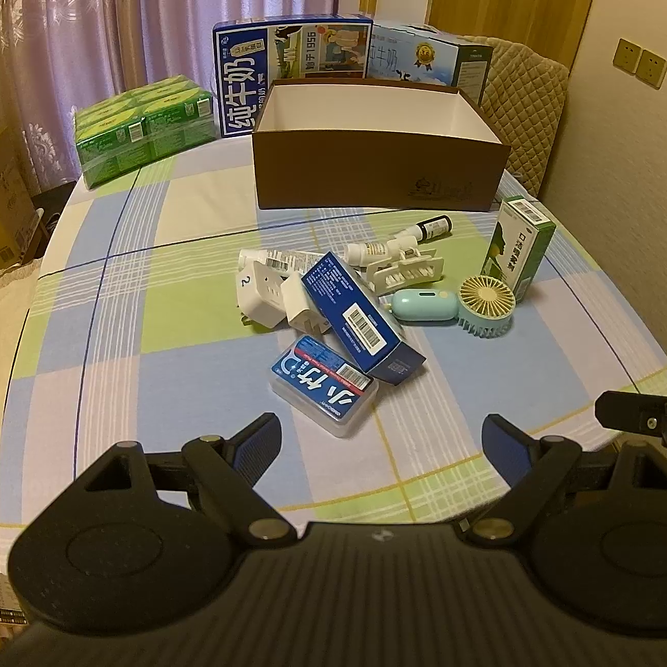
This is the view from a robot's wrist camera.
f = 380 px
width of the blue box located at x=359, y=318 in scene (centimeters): 4.4
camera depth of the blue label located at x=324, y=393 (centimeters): 30.6
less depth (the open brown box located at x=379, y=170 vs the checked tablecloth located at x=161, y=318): checked tablecloth
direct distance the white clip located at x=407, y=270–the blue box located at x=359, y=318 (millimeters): 126
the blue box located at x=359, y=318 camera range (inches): 12.4
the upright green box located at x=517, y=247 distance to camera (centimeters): 37.6
